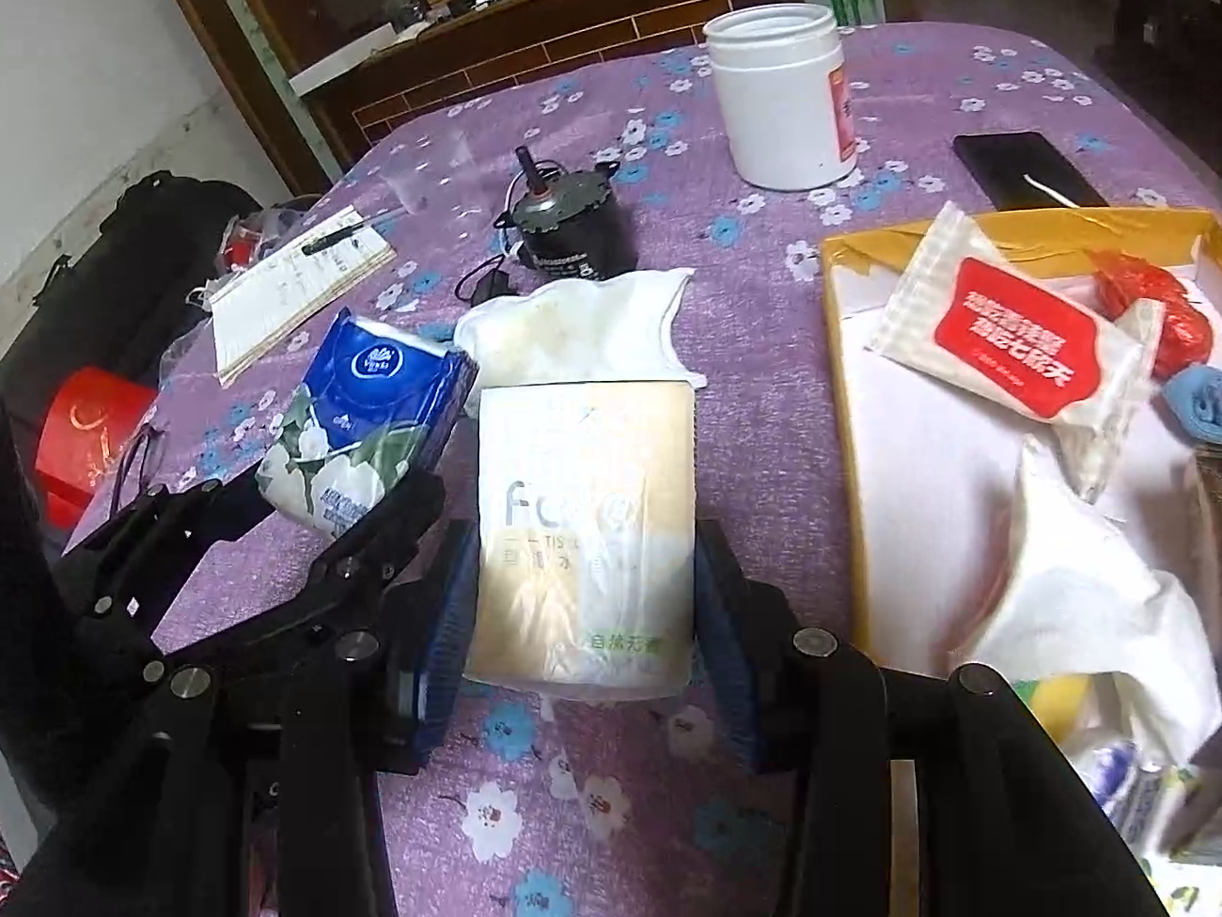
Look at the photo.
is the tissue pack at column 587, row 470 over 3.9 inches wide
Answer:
no
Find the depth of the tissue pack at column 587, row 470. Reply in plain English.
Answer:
Looks like 4.6 inches.
